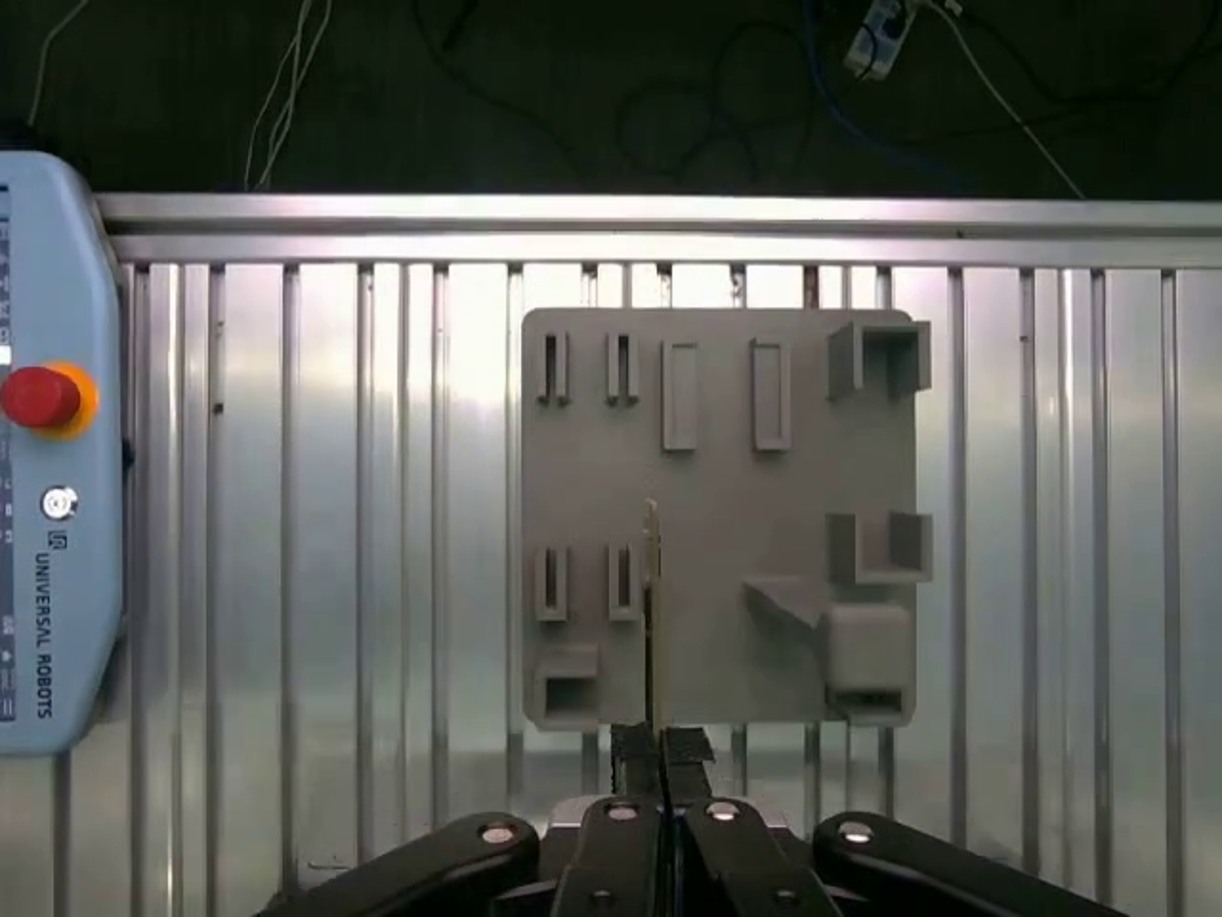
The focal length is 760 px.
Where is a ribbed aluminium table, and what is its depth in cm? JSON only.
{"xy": [344, 575], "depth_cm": 39.9}
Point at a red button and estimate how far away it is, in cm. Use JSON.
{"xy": [39, 398], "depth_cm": 34.4}
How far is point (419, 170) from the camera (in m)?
1.233
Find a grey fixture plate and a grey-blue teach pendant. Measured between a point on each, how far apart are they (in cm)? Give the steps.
Grey fixture plate: at (724, 518), depth ~ 39.7 cm
Grey-blue teach pendant: at (46, 554), depth ~ 36.1 cm
Difference in the image plane ~ 33.2 cm
Depth difference = 39.7 - 36.1 = 3.6 cm
Total distance = sqrt(difference in the image plane**2 + depth difference**2) = sqrt(33.2**2 + 3.6**2) = 33.4 cm
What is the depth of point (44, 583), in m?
0.361
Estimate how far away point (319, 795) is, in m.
0.397
